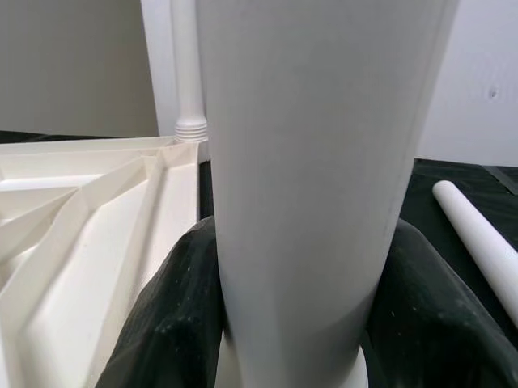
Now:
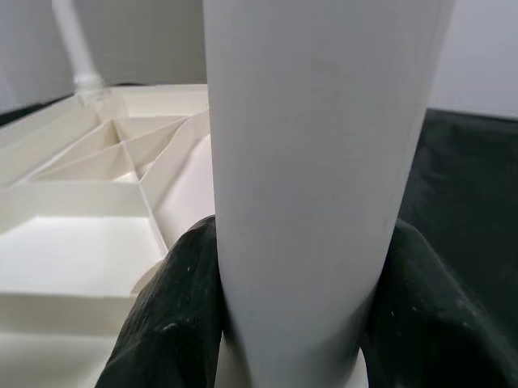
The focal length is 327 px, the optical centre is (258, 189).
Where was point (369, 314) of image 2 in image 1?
on the gripper
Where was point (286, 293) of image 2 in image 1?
out of view
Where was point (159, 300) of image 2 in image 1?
on the gripper
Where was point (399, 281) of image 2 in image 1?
on the gripper
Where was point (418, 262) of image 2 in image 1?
on the gripper
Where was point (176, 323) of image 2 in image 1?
on the gripper
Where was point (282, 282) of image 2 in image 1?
out of view
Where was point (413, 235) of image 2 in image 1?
on the gripper
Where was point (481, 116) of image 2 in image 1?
hidden
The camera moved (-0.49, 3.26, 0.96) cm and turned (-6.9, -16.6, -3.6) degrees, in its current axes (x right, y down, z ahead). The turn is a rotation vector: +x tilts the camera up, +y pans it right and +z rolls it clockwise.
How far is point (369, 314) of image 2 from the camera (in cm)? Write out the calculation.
Same point in image 1: it moves with the camera, so can't triangulate
Depth ≈ 6.8 cm
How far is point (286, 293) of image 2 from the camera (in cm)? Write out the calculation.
Same point in image 1: out of view, so can't triangulate
Depth ≈ 6.0 cm
